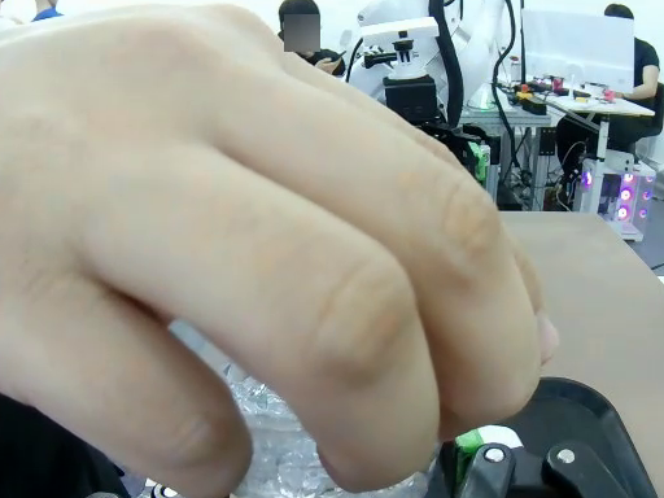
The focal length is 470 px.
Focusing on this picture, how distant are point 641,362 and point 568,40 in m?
2.177

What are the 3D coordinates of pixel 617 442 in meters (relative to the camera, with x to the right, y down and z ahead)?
(0.240, 0.157, 0.315)

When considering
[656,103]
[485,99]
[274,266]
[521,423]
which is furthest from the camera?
[656,103]

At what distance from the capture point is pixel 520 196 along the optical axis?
7.772 ft

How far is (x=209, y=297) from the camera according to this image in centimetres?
5.9

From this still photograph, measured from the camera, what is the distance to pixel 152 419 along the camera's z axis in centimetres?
6.0

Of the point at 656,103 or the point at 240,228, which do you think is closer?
the point at 240,228

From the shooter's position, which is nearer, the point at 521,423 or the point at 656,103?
the point at 521,423

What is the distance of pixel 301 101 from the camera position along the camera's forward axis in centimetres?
6.9

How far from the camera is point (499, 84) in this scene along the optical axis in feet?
8.003

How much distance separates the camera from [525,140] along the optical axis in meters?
2.188

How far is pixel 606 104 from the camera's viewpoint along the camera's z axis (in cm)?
211.0

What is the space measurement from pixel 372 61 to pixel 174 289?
1.482 ft

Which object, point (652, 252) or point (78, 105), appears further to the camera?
point (652, 252)

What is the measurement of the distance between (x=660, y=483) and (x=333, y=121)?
0.400 meters

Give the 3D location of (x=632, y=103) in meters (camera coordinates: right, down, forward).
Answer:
(1.833, -0.925, 2.366)

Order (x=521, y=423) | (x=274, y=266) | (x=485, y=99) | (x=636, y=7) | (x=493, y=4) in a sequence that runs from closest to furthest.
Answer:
(x=274, y=266) → (x=521, y=423) → (x=493, y=4) → (x=485, y=99) → (x=636, y=7)

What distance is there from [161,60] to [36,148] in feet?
0.079

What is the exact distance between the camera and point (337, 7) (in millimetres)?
3362

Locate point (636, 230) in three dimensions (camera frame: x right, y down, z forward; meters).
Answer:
(1.892, -0.147, 2.490)

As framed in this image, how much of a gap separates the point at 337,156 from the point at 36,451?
1.355 feet

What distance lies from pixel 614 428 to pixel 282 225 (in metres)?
0.392

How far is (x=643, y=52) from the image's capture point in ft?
7.648
